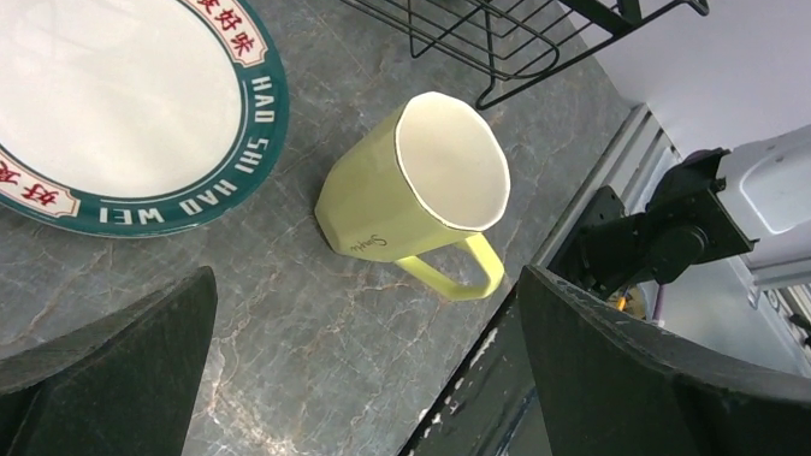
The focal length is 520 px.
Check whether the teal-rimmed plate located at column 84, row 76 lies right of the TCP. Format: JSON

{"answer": false}

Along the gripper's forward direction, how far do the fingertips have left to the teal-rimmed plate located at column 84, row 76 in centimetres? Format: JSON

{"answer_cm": 16.8}

